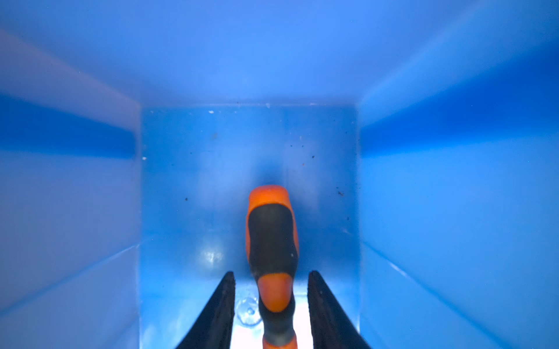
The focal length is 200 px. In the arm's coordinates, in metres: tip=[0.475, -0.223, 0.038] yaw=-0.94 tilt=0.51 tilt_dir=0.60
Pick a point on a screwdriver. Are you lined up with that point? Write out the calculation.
Screwdriver: at (272, 236)
Going straight down, the gripper lands at: (274, 284)
Error right in the image ≈ 0.000 m
Error up in the image ≈ 0.024 m
Image right, in the arm's axes = (cos(yaw), sin(yaw)) = (cos(-0.94), sin(-0.94)) = (0.590, -0.808)
Image up, in the arm's axes = (-sin(yaw), cos(yaw)) = (0.808, 0.590)
Move = error right * image right + error up * image up = 0.000 * (0.590, -0.808) + 0.024 * (0.808, 0.590) = (0.019, 0.014) m
Goal = tip + move = (0.475, -0.223) + (0.019, 0.014) = (0.494, -0.209) m
Distance to move = sqrt(0.019^2 + 0.014^2) = 0.024 m
Lined up (within 0.02 m)? 0.024 >= 0.02, so no
